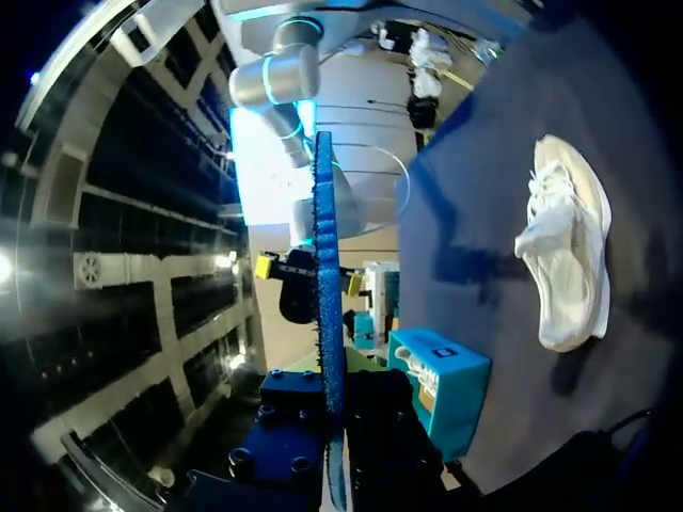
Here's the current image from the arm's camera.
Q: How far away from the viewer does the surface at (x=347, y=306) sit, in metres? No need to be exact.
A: 2.39 m.
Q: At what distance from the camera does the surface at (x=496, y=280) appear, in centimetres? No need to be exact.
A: 39 cm.
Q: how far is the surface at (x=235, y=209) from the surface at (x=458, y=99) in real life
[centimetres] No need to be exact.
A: 539 cm.
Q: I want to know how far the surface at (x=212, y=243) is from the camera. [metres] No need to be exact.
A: 4.75 m.
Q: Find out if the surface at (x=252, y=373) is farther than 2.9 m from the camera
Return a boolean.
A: True
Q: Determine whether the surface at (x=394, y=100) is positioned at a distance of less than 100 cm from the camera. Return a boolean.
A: False
